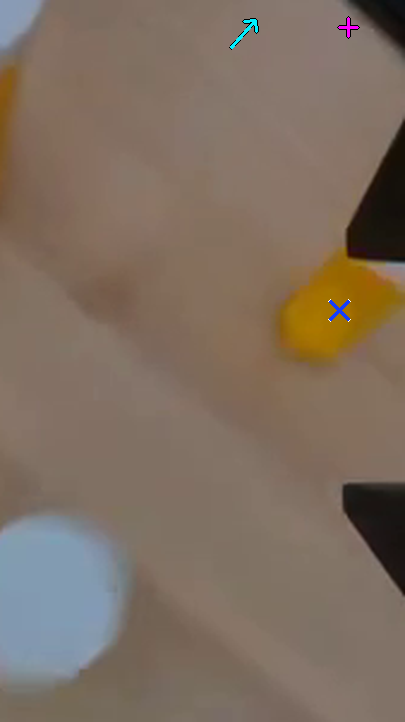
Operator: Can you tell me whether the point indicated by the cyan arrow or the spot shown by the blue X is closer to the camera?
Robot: The spot shown by the blue X
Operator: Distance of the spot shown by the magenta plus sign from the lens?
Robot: 292 mm
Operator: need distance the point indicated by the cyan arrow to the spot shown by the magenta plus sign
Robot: 38 mm
